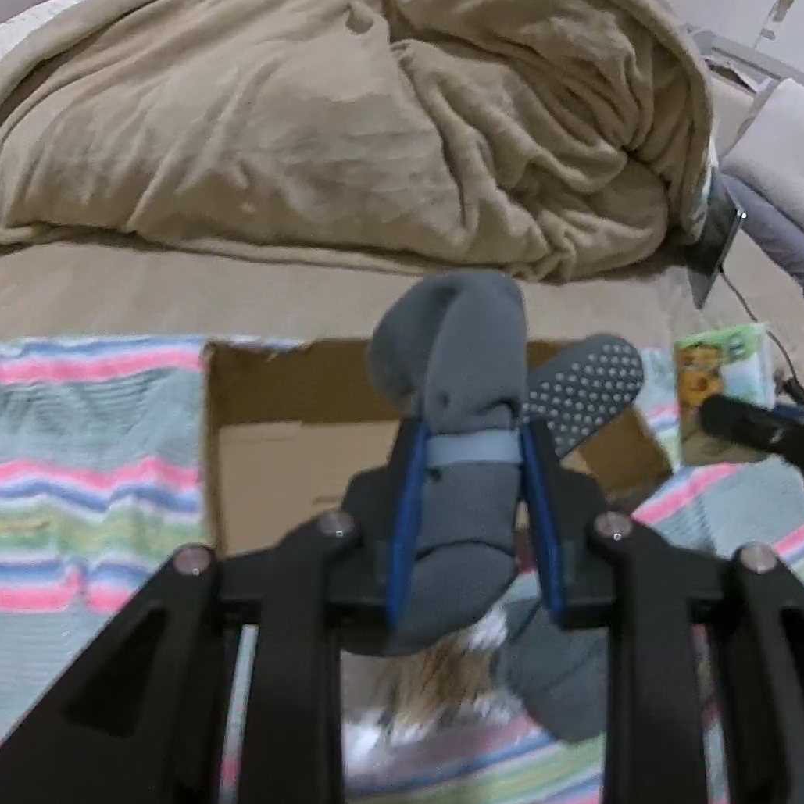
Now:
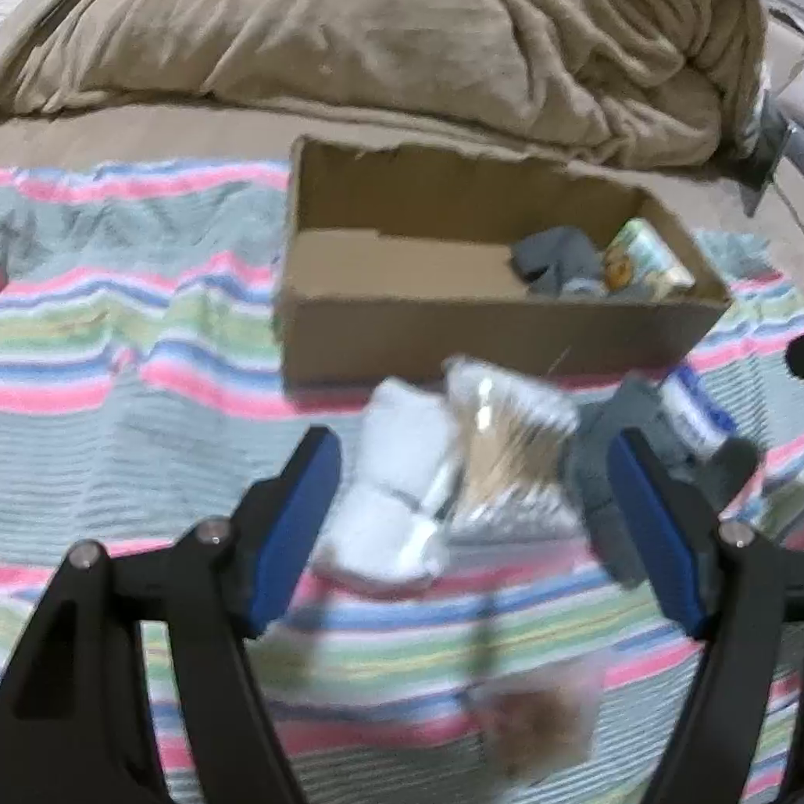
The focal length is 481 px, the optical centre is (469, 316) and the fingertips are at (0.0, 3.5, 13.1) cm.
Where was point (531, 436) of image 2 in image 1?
[459, 657]
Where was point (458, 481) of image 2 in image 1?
[393, 698]
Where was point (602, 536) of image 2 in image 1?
[539, 709]
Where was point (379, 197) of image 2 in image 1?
[298, 389]
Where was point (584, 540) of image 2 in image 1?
[523, 715]
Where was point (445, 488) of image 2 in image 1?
[382, 705]
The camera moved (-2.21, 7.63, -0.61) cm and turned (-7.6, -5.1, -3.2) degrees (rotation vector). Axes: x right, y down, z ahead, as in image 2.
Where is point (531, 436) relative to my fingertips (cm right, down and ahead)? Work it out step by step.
Same point in image 1: (459, 657)
Lens distortion: too large to triangulate
Estimated depth ≈ 19.5 cm
Right of the camera ≈ 2.6 cm
Down from the camera ≈ 5.0 cm
From the fingertips = (right, down, depth) − fingertips = (2.6, 5.0, 19.5) − (0.0, 3.5, 13.1) = (2.6, 1.5, 6.4) cm
If I closed now, would that point be between the fingertips? no
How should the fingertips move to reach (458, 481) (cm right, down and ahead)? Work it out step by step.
Same point in image 1: (393, 698)
Lens distortion: too large to triangulate
Estimated depth ≈ 18.3 cm
Right of the camera ≈ -0.5 cm
Down from the camera ≈ 6.6 cm
From the fingertips = (right, down, depth) − fingertips = (-0.5, 6.6, 18.3) − (0.0, 3.5, 13.1) = (-0.5, 3.1, 5.2) cm
If I closed now, would that point be between the fingertips? no
